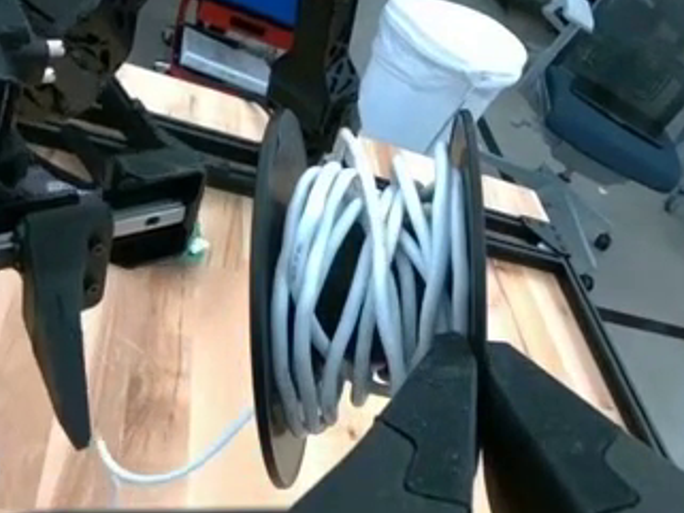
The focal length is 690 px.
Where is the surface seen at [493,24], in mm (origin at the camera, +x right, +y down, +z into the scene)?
(452, -692, 2009)

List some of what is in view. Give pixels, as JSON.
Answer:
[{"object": "cords", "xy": [367, 288]}]

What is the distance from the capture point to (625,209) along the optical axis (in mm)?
3021

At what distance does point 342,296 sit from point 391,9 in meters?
1.825

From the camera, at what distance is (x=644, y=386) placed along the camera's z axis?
2.137 m

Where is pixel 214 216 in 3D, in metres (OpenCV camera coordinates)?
(-0.120, -0.039, 0.676)

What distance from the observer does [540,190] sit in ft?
8.281

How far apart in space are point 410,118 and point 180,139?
4.115 feet

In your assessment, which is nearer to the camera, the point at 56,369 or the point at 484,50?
the point at 56,369

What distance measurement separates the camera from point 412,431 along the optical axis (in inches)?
2.85

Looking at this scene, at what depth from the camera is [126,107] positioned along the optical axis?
2.112ft

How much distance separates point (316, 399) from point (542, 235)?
79.6cm

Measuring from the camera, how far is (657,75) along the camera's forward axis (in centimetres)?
225.6

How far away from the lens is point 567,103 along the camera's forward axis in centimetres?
214.4

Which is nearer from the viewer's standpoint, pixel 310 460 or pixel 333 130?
pixel 310 460

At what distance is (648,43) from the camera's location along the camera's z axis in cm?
222.0

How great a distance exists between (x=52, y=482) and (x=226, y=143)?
39.2 centimetres

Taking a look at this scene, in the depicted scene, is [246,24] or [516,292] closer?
[516,292]
